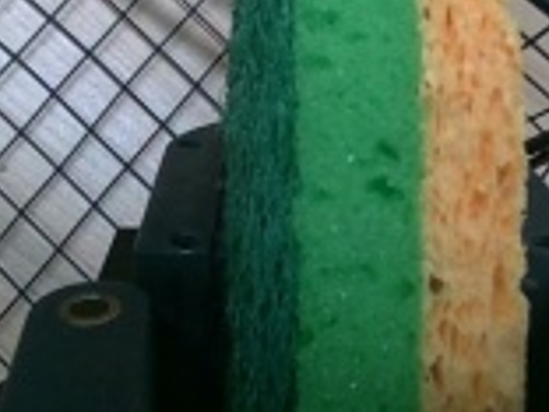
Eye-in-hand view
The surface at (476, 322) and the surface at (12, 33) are 15.2 cm apart.
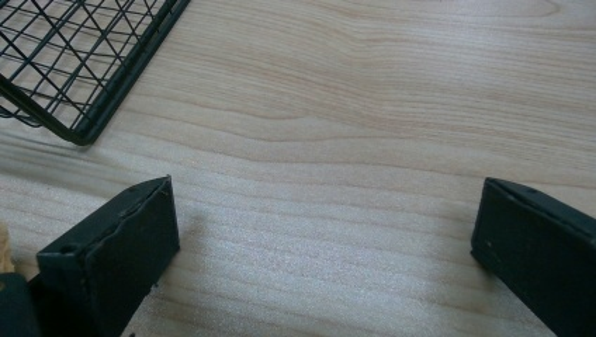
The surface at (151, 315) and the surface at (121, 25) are 12.8 cm apart.
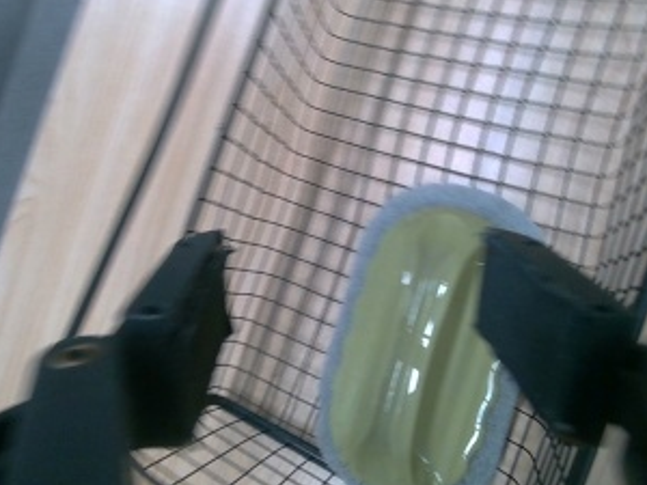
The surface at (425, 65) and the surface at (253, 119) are 9.7 cm apart.
